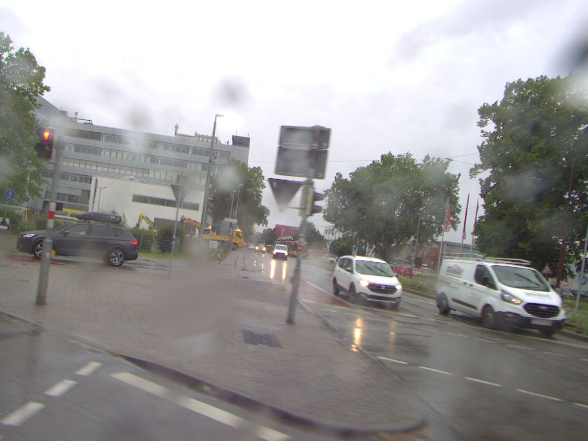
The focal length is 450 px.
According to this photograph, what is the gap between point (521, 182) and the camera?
53.0 meters

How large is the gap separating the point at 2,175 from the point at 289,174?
30.2 metres

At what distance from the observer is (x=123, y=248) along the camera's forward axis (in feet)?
60.9

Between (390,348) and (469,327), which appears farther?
(469,327)

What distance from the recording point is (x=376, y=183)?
270 feet

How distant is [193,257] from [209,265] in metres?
4.36

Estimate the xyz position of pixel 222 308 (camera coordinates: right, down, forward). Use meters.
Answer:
(-1.75, 2.05, 10.80)

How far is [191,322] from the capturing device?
8370 millimetres

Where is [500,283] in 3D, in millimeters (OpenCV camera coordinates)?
(6030, 1809, 13874)

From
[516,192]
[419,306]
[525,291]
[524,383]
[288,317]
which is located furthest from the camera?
[516,192]

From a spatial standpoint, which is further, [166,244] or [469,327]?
[166,244]

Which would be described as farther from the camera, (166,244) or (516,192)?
(516,192)

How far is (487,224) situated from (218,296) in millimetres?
49781

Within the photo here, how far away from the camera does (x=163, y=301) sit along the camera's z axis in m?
10.4

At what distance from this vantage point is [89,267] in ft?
54.1

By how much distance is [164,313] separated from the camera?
8738 mm

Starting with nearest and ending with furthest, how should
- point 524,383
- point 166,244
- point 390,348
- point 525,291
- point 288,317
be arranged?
point 524,383 → point 390,348 → point 288,317 → point 525,291 → point 166,244

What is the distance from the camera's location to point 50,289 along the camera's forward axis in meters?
9.69

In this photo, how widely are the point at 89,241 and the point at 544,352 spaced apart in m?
15.5

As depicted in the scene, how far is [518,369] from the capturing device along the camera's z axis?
27.1 feet

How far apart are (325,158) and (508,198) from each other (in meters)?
46.7

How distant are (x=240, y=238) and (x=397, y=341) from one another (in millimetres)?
61825

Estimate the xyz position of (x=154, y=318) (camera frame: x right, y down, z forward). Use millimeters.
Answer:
(-2612, 1758, 8188)
